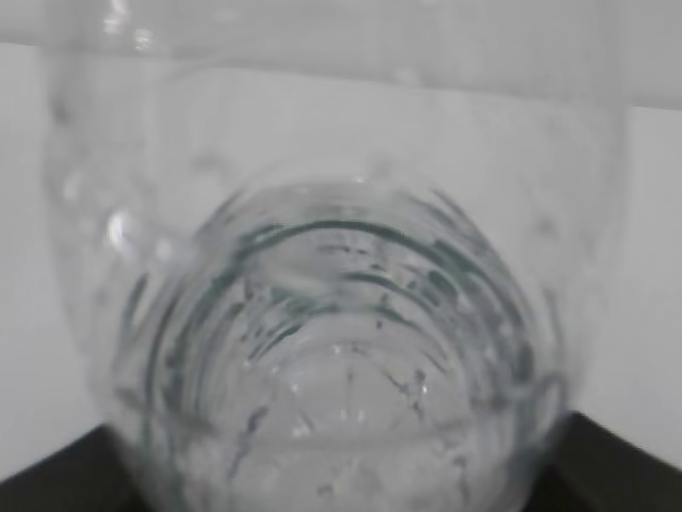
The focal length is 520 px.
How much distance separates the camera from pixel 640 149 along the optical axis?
1.202 feet

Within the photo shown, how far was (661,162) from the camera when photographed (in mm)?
353

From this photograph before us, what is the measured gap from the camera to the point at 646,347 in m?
0.235

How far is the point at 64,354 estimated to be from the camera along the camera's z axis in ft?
0.763

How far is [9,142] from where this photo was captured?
1.221 feet

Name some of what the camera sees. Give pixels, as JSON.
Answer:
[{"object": "bottle", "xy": [341, 352]}]

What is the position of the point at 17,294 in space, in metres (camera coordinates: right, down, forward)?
(-0.160, 0.029, 0.260)

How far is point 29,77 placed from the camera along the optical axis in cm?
45.1

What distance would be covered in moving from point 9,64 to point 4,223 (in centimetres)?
24.3

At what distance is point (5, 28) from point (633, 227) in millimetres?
549

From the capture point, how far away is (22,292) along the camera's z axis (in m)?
0.261

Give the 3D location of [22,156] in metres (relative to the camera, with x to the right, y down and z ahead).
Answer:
(-0.217, -0.055, 0.358)

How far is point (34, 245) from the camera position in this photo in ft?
0.947

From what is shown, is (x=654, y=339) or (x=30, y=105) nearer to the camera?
(x=654, y=339)

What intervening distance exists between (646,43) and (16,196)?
444 mm

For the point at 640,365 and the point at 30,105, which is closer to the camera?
the point at 640,365
